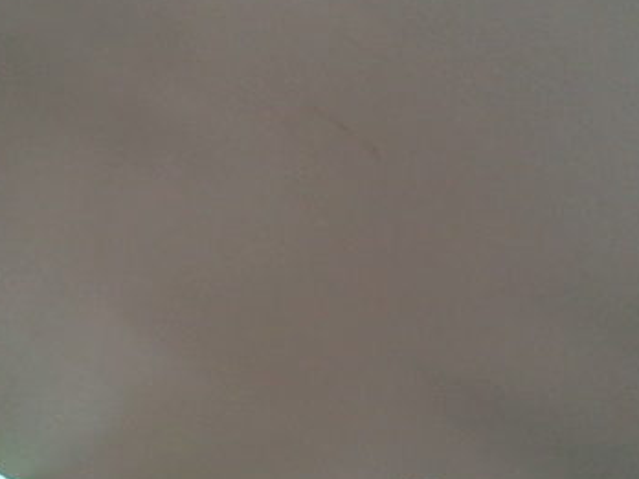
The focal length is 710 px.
The direct distance between the surface at (474, 52) and the surface at (379, 272) works out to 162 mm.
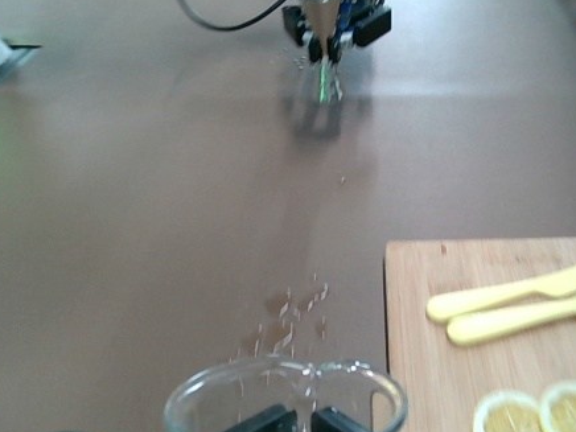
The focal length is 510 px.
The direct distance between the surface at (365, 385) and the surface at (42, 160) works out to 617 mm.
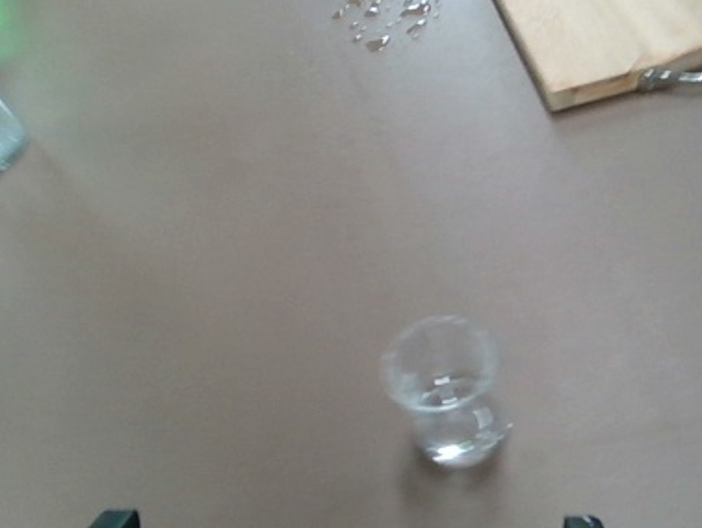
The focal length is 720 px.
The direct distance between the surface at (424, 432) and the surface at (591, 229) works out to 156 mm.
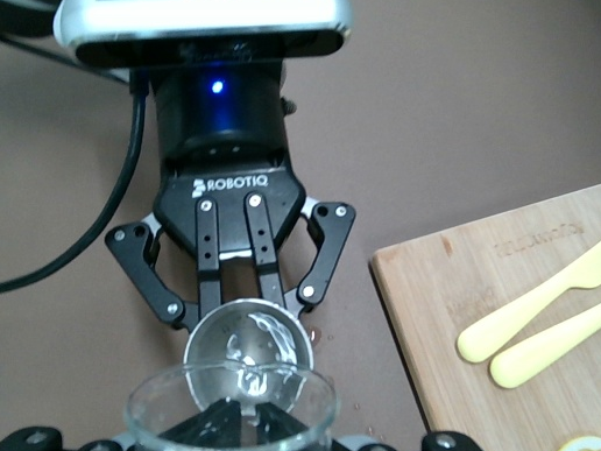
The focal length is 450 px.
The direct distance between the surface at (184, 273) and the surface at (565, 381) works out to 271 mm.
